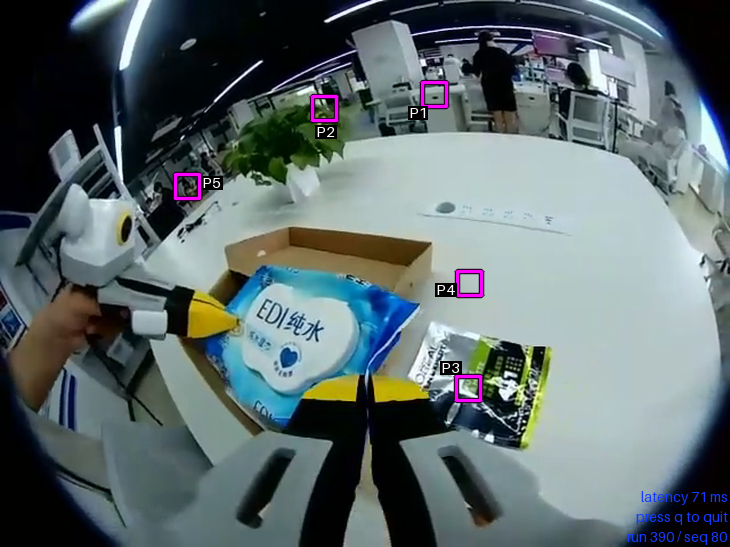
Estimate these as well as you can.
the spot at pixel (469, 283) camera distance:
31.6 cm
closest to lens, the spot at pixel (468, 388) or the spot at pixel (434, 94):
the spot at pixel (468, 388)
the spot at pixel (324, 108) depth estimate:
56.7 cm
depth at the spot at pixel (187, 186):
478.0 cm
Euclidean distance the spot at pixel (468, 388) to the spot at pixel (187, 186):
701.1 cm
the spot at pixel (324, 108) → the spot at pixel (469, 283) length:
60.0 cm
